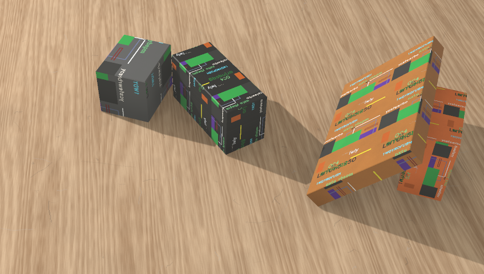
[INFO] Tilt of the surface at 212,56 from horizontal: 0 deg
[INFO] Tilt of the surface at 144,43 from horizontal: 0 deg
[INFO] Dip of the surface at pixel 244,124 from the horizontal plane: 90 deg
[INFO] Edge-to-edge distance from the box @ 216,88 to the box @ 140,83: 0.3 inches
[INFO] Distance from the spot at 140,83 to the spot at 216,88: 2.9 inches
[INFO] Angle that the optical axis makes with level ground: 43 deg
